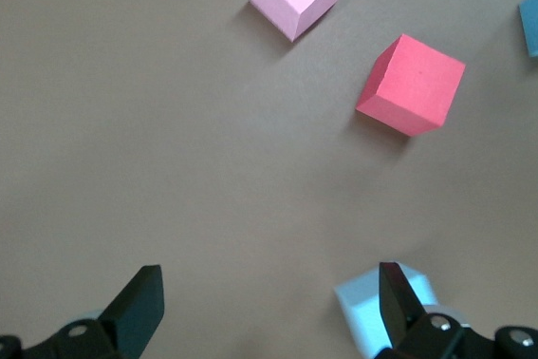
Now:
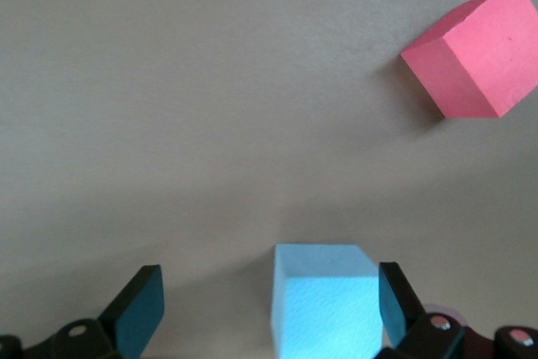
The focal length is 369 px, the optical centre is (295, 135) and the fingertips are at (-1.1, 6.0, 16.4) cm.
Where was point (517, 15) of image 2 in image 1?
[417, 55]
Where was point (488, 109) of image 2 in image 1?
[431, 124]
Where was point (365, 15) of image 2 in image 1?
[318, 95]
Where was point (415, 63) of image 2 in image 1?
[368, 111]
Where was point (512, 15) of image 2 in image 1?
[414, 57]
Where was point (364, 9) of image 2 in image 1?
[315, 91]
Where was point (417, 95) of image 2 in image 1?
[382, 131]
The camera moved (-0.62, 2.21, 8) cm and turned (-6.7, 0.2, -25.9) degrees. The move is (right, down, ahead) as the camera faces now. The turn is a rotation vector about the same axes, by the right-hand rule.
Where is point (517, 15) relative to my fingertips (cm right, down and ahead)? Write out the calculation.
Same point in image 1: (417, 55)
Lens distortion: small
Without the rotation = (417, 55) rotated by (6.7, -0.2, 25.9) degrees = (451, 74)
Shift in x = 451 − 517 = -66 px
Pixels from centre = 451 − 295 = 156 px
Depth = (focal length × move right − pixels from centre × move ahead) ÷ shift = (369 × (-0.62) − 156 × 8) ÷ (-66) = (-228.78 − 1248) ÷ (-66) = -1476.78 ÷ (-66) = 22.4 cm
Right of the camera ≈ 13.7 cm
Down from the camera ≈ -7.4 cm
Offset = (right, down, depth) − fingertips = (13.7, -7.4, 22.4) − (-1.1, 6.0, 16.4) = (14.8, -13.4, 6.0) cm
Between the fingers? no
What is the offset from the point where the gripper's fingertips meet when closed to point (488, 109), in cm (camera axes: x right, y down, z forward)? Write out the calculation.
Same point in image 1: (431, 124)
Lens distortion: small
Without the rotation = (431, 124) rotated by (6.7, -0.2, 25.9) degrees = (430, 143)
Shift in x = 430 − 488 = -58 px
Pixels from centre = 430 − 295 = 135 px
Depth = (focal length × move right − pixels from centre × move ahead) ÷ shift = (369 × (-0.62) − 135 × 8) ÷ (-58) = (-228.78 − 1080) ÷ (-58) = -1308.78 ÷ (-58) = 22.6 cm
Right of the camera = (x − centre x) × depth ÷ focal length = (488 − 295) × 22.6 ÷ 369 = 11.8 cm
Down from the camera = (y − centre y) × depth ÷ focal length = (109 − 135) × 22.6 ÷ 369 = -1.6 cm
Offset = (right, down, depth) − fingertips = (11.8, -1.6, 22.6) − (-1.1, 6.0, 16.4) = (12.9, -7.6, 6.2) cm
Between the fingers? no
